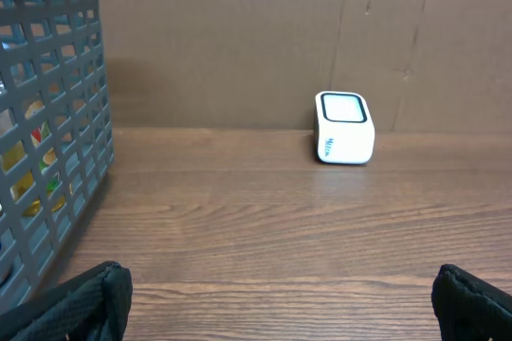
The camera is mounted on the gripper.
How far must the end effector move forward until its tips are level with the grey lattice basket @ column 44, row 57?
About 18.4 centimeters
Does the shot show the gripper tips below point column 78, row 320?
No
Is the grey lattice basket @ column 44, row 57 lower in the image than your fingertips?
No
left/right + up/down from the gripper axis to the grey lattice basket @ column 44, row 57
Left: 18.3 centimeters; up: 4.7 centimeters
